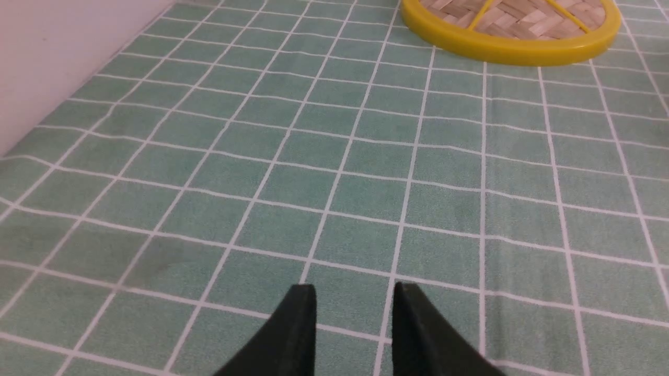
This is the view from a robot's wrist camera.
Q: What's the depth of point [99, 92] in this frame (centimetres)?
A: 39.3 cm.
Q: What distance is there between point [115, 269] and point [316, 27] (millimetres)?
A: ~319 mm
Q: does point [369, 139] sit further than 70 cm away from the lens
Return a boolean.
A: false
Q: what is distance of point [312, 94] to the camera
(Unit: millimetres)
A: 393 mm or so.
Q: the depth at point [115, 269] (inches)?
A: It's roughly 10.3 in from the lens.
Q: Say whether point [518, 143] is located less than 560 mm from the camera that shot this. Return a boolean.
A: true
